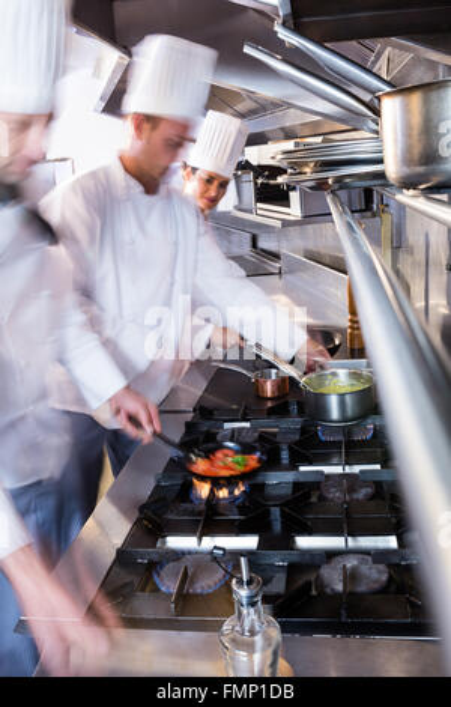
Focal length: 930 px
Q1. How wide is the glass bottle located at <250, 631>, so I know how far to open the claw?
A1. 11.7 centimeters.

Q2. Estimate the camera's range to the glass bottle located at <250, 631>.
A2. 185.4 centimeters.

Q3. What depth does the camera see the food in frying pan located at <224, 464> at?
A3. 254.1 centimeters.

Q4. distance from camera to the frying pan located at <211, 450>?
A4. 263.7 centimeters.

